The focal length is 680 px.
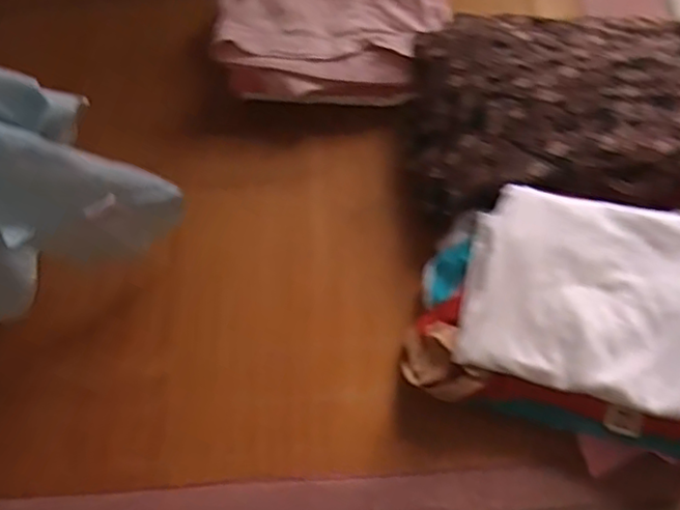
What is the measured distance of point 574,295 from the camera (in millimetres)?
624

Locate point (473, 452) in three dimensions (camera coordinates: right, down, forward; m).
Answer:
(0.134, 0.197, 0.673)

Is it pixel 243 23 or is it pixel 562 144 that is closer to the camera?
pixel 562 144

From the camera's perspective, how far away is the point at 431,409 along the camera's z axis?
690mm

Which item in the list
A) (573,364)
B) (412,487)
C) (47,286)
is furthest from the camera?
(47,286)

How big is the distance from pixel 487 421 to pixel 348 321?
178mm

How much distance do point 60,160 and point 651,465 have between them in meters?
0.614

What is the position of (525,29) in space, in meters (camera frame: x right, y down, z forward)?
(0.207, -0.252, 0.741)

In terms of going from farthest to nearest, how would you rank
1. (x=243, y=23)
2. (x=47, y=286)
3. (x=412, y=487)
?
1. (x=243, y=23)
2. (x=47, y=286)
3. (x=412, y=487)

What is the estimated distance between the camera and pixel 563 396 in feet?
2.020

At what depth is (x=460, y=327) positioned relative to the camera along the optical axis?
63.6 centimetres

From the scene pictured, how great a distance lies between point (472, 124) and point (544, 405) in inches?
11.52

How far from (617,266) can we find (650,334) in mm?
69

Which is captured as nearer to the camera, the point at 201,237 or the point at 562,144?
the point at 562,144

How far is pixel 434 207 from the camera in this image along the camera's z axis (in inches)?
28.01

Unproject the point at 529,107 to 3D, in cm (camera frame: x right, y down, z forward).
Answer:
(19.5, -15.2, 68.6)

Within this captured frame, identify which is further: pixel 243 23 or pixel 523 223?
pixel 243 23

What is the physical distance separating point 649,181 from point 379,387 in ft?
1.138

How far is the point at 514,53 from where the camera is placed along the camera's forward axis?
0.718m

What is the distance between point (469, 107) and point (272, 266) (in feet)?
0.911

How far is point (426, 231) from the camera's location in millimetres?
746

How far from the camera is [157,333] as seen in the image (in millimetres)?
746

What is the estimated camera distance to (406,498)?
66.6 centimetres
